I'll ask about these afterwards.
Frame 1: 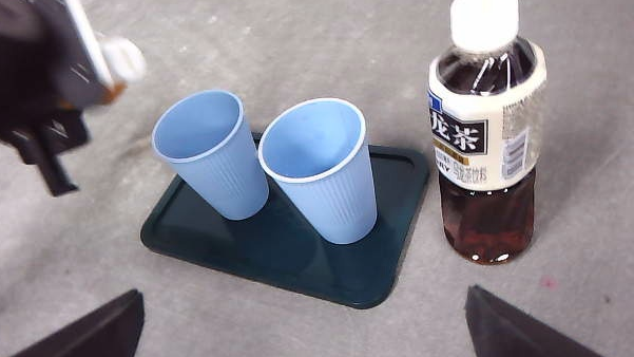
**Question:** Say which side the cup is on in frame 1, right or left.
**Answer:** Left.

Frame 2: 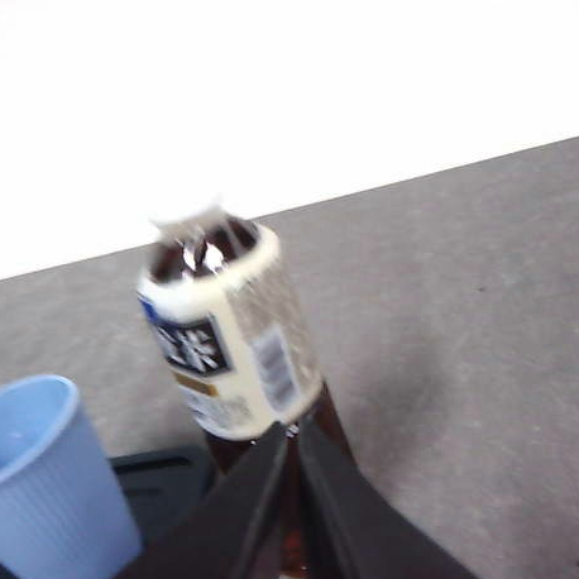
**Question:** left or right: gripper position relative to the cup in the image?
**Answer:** Right.

